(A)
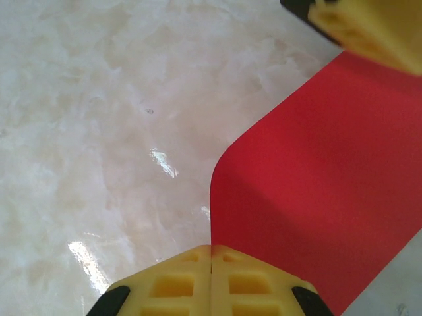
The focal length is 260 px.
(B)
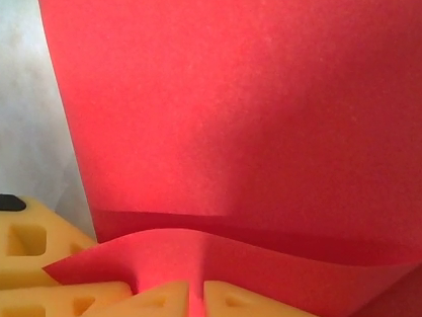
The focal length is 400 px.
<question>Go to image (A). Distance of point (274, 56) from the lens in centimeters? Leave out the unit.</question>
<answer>17.8</answer>
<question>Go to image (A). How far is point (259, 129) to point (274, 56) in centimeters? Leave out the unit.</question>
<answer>5.8</answer>
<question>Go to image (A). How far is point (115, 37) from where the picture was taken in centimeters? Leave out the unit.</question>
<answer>19.6</answer>
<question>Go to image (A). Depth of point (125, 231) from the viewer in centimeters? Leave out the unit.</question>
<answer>14.9</answer>
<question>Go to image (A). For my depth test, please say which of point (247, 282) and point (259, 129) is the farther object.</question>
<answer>point (259, 129)</answer>
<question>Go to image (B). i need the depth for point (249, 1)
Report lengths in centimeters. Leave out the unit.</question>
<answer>7.3</answer>
